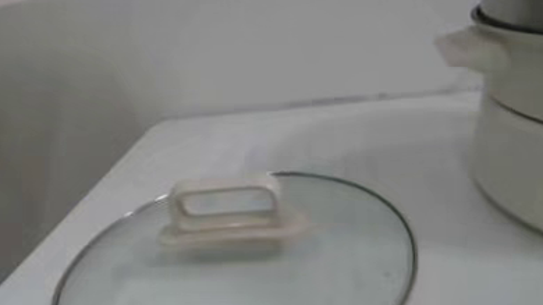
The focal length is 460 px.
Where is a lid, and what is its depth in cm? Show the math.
Pixel: (279, 251)
Opposite edges: (53, 302), (415, 250)
Apparent size = sqrt((415 - 53)**2 + (302 - 250)**2) = 366 px
Real size ~ 28.0 cm
Depth = focal length * real size / apparent size = 460 * 28.0 / 366 = 35.2 cm
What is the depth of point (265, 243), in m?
0.381
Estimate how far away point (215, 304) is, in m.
0.327
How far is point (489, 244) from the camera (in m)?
0.350
